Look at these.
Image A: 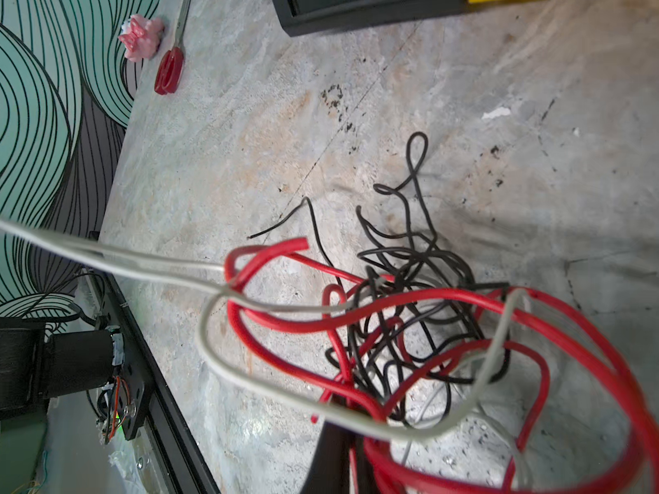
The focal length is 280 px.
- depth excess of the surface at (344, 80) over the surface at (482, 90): 2.3 inches
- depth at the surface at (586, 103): 3.9 inches
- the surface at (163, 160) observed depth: 14.8 inches
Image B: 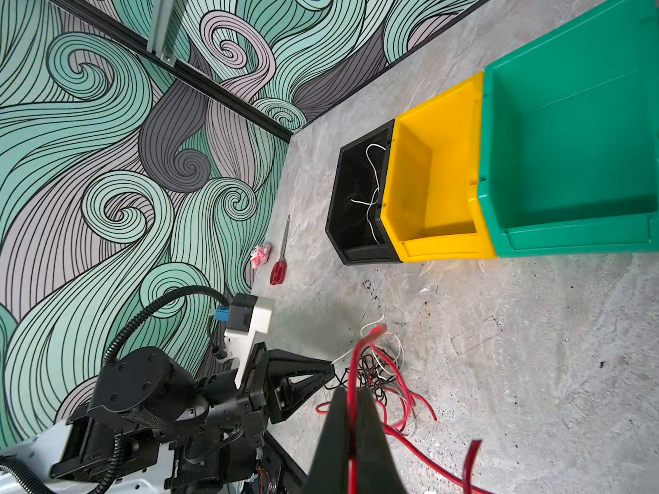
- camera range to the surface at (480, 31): 15.6 inches
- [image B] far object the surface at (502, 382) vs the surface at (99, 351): the surface at (99, 351)
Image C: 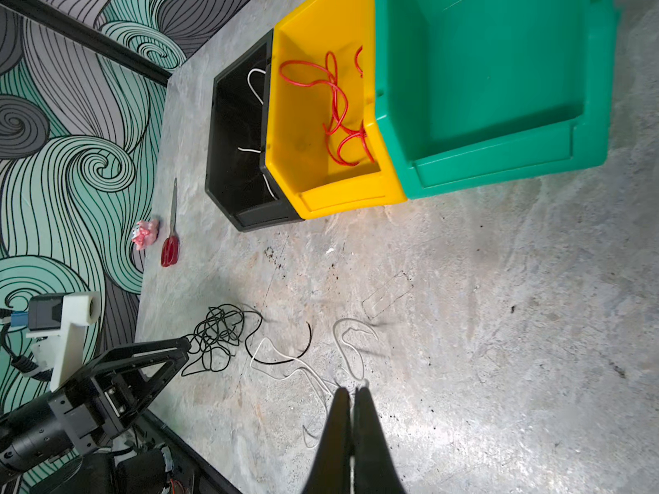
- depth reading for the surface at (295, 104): 11.4 inches
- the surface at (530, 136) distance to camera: 6.0 inches
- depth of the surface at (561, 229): 6.8 inches
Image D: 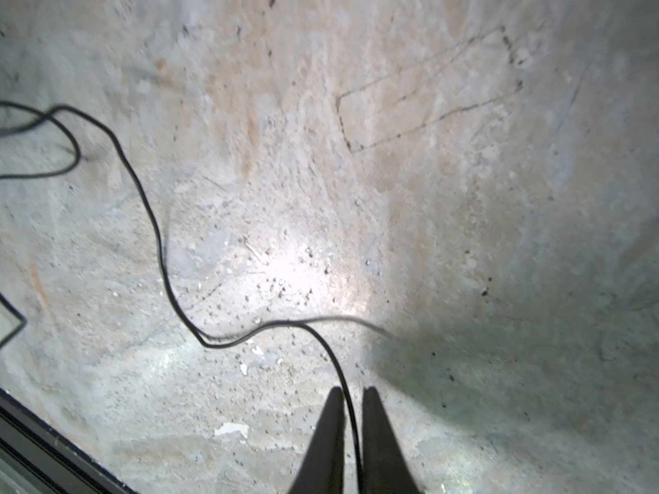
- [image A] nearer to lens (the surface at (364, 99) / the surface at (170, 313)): the surface at (364, 99)
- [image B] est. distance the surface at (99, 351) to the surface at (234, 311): 22.9 inches
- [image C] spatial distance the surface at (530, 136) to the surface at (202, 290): 19.3 inches
